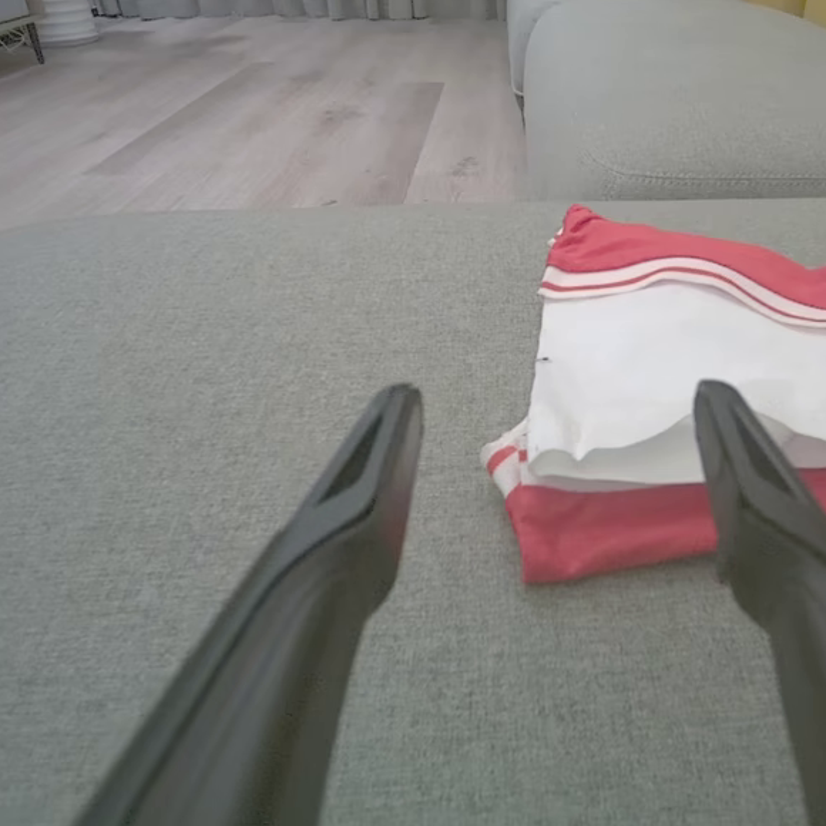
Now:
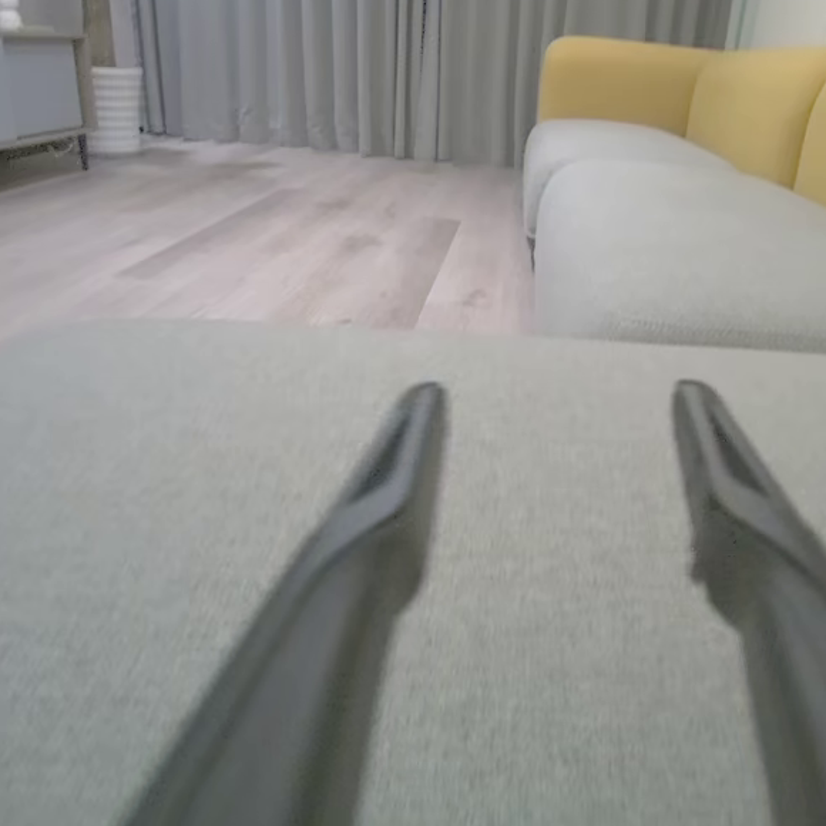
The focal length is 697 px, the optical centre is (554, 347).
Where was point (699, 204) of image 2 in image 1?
[700, 39]
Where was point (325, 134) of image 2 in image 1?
out of view
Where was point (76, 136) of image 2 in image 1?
[25, 25]
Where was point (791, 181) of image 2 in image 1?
[799, 7]
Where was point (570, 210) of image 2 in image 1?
[556, 57]
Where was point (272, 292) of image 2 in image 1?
[251, 178]
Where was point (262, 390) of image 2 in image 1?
[202, 289]
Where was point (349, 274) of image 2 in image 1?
[330, 151]
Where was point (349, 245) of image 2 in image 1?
[328, 120]
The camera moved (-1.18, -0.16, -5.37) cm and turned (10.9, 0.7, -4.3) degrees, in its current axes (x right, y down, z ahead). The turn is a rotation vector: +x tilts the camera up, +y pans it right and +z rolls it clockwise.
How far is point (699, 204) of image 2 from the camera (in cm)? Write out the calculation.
Match in image 1: (700, 39)
Lens distortion: small
Corrected for the turn = (700, 39) rotated by (-10.9, -0.7, 4.3) degrees = (699, 198)
Disparity in y = 198 − 204 = -6 px, too small to triangulate
Depth ≈ 111.4 cm
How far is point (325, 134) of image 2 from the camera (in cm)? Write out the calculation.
Match in image 1: out of view, so can't triangulate
Depth ≈ 371.1 cm
